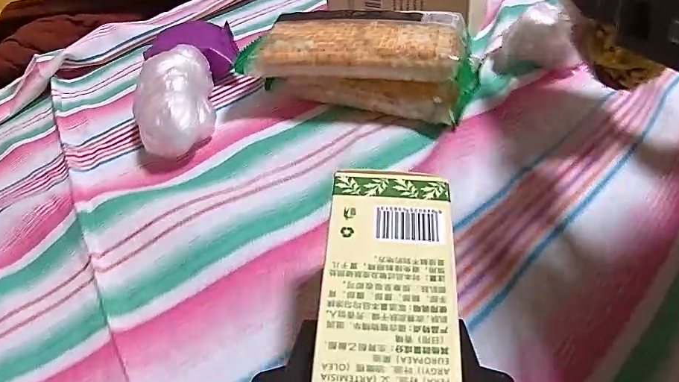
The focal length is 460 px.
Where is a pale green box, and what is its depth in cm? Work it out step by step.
Location: (388, 310)
Opposite edges: (318, 311), (458, 321)
Span in the image = √((458 − 318)² + (321 − 311)²) = 140 px
Physical span ≈ 2.9 cm
Depth = focal length × physical span ÷ span in the image = 460 × 2.9 ÷ 140 = 9.5 cm
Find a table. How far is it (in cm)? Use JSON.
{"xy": [213, 257], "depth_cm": 15.8}
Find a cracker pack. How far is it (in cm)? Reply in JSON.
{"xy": [366, 60], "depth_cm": 19.5}
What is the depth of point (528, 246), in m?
0.155
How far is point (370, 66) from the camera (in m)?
0.196
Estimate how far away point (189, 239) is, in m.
0.164
